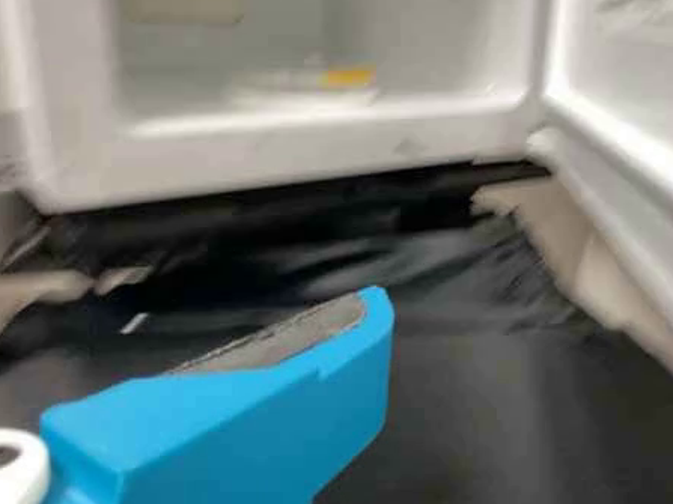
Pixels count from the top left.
Input: I want to know how far the dish at (298, 89) is from the point at (527, 435). [centimetres] Roughly is fine. Reply in plain English.
Output: The direct distance between the dish at (298, 89) and the point at (527, 435) works out to 25cm.
Input: I want to know how far the point at (231, 136) is from the point at (398, 435). [centimetres] Roughly is fine. Reply in plain English.
Output: The direct distance between the point at (231, 136) and the point at (398, 435) works out to 18cm.
Input: I want to know how far the point at (106, 154) is from the point at (500, 44). [centimetres] Roughly is fine. Reply in plain English.
Output: The direct distance between the point at (106, 154) and the point at (500, 44) works out to 27cm.
Input: I want to know how far the point at (387, 127) is from the point at (327, 54). [centimetres] Roughly is fine. Reply in plain English.
Output: The direct distance between the point at (387, 127) and the point at (327, 54) works out to 28cm.
Input: Work out which of the point at (327, 54) and the dish at (298, 89) is closer to the camera. Reply in plain English.
Output: Comparing the point at (327, 54) and the dish at (298, 89), the smaller distance from the camera belongs to the dish at (298, 89).
Input: Estimate the camera's range to the point at (106, 154). [centimetres] Roughly is fine. Reply in plain English.
Output: The distance between the lens and the point at (106, 154) is 31cm.
Input: Say the depth of the point at (231, 136). [centimetres] Roughly is fine. Reply in plain English.
Output: The point at (231, 136) is at a depth of 33cm.
Input: In terms of distance to the camera, which is greater: the point at (500, 44) or the point at (527, 435)? Reply in plain English.
Output: Out of the point at (500, 44) and the point at (527, 435), the one further from the camera is the point at (500, 44).
